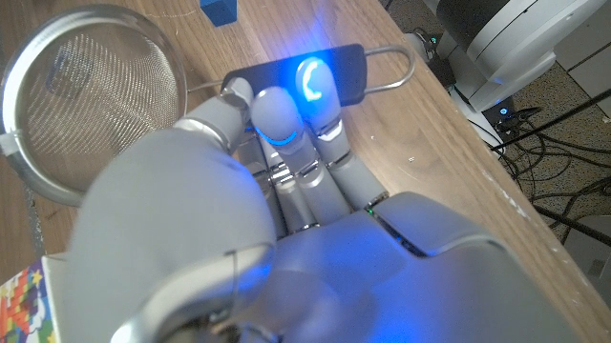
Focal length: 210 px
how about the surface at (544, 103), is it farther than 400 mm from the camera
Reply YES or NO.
YES
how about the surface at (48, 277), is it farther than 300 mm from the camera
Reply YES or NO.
NO
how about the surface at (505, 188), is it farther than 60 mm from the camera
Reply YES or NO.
YES
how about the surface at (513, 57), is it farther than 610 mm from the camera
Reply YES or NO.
NO
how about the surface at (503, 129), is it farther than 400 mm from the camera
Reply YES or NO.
YES
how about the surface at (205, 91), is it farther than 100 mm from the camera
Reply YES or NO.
YES
